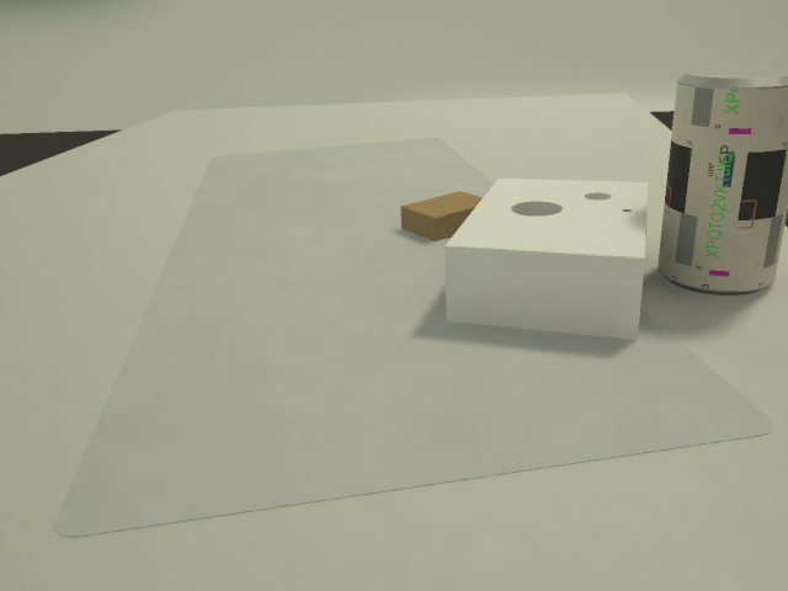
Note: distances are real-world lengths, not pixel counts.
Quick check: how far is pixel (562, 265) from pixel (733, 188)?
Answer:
11 cm
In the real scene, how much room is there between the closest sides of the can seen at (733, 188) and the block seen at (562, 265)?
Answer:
1 cm
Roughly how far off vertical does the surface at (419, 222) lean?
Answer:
0°
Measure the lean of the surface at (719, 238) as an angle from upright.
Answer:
0°
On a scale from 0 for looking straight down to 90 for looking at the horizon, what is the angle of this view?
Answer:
66°
